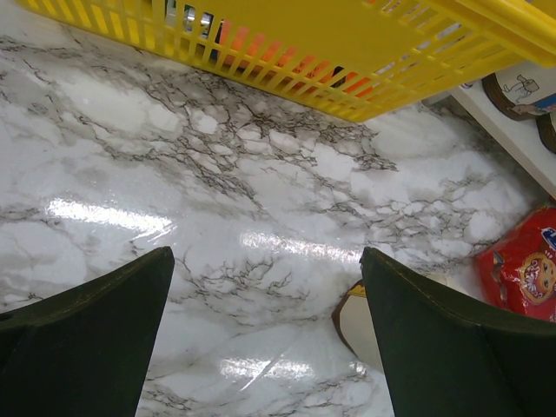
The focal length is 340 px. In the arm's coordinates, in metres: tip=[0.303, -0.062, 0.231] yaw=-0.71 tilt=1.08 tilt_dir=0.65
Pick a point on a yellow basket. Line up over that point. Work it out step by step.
Yellow basket: at (356, 60)
Where the gripper would land: (196, 263)
Error right in the picture ≈ 0.109 m
Error up in the picture ≈ 0.170 m
Picture right, in the arm's axes = (cos(yaw), sin(yaw)) = (cos(-0.71), sin(-0.71)) = (0.758, -0.652)
Picture up, in the arm's axes = (-sin(yaw), cos(yaw)) = (0.652, 0.758)
Move = error right × picture right + error up × picture up = 0.109 × (0.758, -0.652) + 0.170 × (0.652, 0.758) = (0.193, 0.058) m
New position = tip + move = (0.303, -0.062) + (0.193, 0.058) = (0.496, -0.004) m
Length of the move = √(0.193² + 0.058²) = 0.202 m
Lined up before the move (within 0.02 m)? 0.202 ≥ 0.02, so no
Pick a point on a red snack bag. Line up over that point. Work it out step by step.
Red snack bag: at (516, 269)
Where the gripper would land: (196, 263)
Error right in the picture ≈ 0.392 m
Error up in the picture ≈ -0.008 m
Picture right, in the arm's axes = (cos(yaw), sin(yaw)) = (cos(-0.71), sin(-0.71)) = (0.758, -0.652)
Picture up, in the arm's axes = (-sin(yaw), cos(yaw)) = (0.652, 0.758)
Move = error right × picture right + error up × picture up = 0.392 × (0.758, -0.652) + (-0.008) × (0.652, 0.758) = (0.292, -0.262) m
New position = tip + move = (0.303, -0.062) + (0.292, -0.262) = (0.595, -0.324) m
Length of the move = √(0.292² + (-0.262)²) = 0.392 m
Lined up before the move (within 0.02 m)? 0.392 ≥ 0.02, so no
